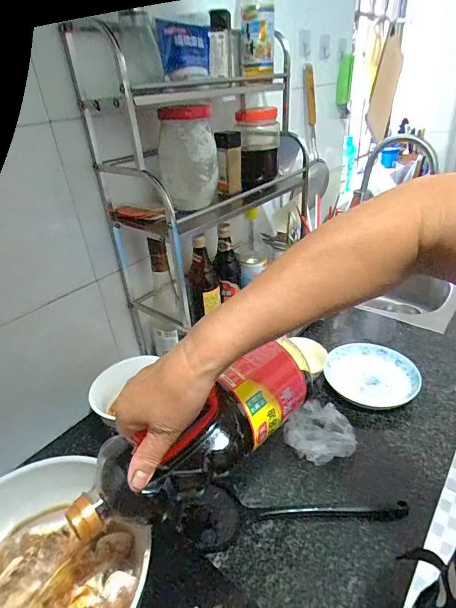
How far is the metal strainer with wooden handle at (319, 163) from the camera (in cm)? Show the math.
Edge pixels: (306, 63), (312, 207)
Real size ~ 40.6 cm
Apparent size = sqrt((312 - 306)**2 + (207 - 63)**2) = 144 px
Focal length ~ 370 px
Distance from the camera = focal length * real size / apparent size = 370 * 40.6 / 144 = 104.3 cm
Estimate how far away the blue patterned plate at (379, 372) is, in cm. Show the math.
Edge pixels: (326, 360), (419, 391)
Real size ~ 19.6 cm
Apparent size = sqrt((419 - 326)**2 + (391 - 360)**2) = 98 px
Distance from the camera = focal length * real size / apparent size = 370 * 19.6 / 98 = 74.0 cm
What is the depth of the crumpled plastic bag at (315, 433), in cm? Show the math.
Edge pixels: (299, 408), (348, 458)
Real size ~ 11.7 cm
Apparent size = sqrt((348 - 299)**2 + (458 - 408)**2) = 70 px
Distance from the camera = focal length * real size / apparent size = 370 * 11.7 / 70 = 61.8 cm
